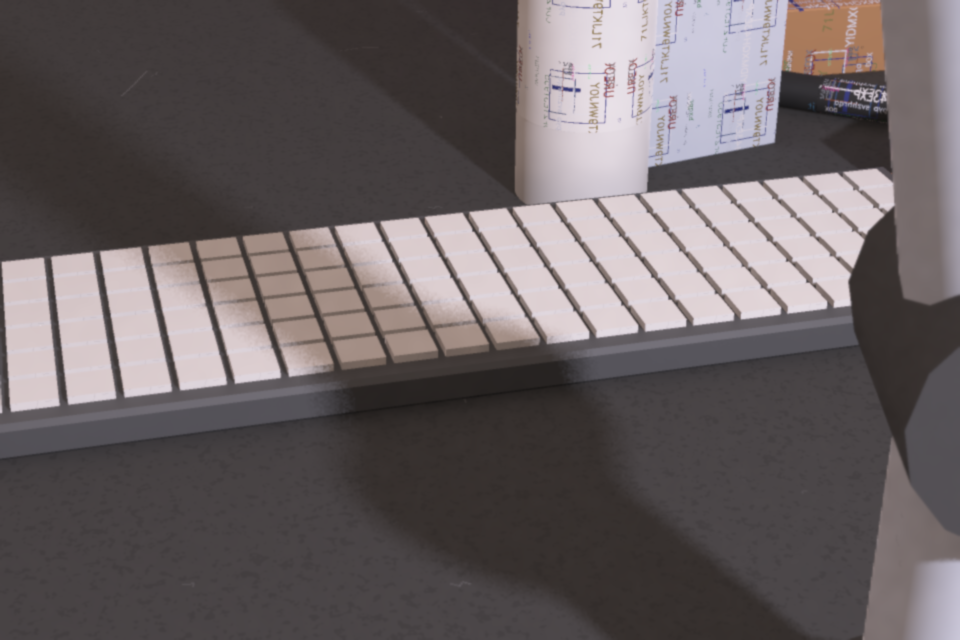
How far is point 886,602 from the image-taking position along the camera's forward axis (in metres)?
0.39

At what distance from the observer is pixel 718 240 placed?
69.8cm

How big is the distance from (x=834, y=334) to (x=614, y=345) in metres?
0.09

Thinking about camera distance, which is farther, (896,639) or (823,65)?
(823,65)

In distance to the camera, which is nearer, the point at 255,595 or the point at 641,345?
the point at 255,595

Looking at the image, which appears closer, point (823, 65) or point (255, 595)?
point (255, 595)

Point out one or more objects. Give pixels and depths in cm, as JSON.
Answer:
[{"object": "battery", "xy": [833, 96], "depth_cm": 85.4}]

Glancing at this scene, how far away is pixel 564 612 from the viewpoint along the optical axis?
20.15 inches

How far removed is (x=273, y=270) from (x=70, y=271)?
7.9 centimetres

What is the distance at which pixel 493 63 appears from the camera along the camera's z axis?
36.55 inches

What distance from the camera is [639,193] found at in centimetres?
74.5

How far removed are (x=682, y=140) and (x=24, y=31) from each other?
39.5 cm

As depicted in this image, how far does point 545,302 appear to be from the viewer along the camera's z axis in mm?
649

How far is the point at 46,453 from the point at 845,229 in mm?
333

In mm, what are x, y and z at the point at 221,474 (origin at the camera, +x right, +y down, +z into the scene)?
(-87, 52, 575)

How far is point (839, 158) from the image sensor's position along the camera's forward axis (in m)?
0.82

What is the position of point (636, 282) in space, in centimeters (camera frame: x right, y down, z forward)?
(6.0, -1.4, 66.4)

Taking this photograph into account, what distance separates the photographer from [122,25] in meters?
0.98
